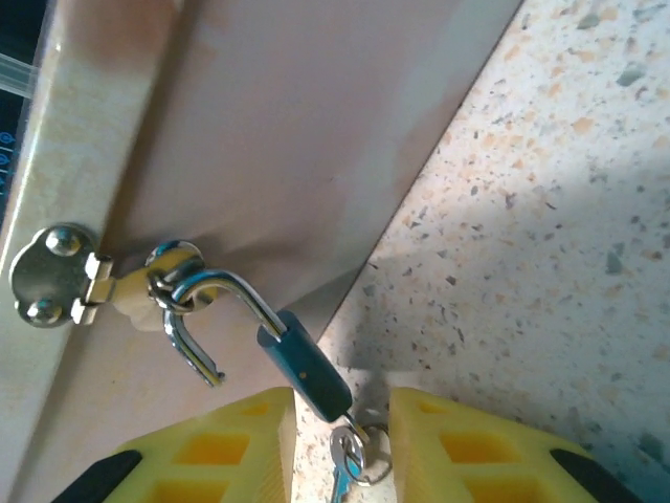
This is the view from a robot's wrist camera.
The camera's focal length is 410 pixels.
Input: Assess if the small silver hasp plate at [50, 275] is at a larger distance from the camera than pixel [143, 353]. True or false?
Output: False
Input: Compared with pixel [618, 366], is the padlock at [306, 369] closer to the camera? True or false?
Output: False
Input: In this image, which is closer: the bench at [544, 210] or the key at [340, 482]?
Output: bench
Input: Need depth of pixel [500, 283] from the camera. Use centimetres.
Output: 9.2
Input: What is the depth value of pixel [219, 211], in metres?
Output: 0.089
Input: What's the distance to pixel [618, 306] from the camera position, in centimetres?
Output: 7.4
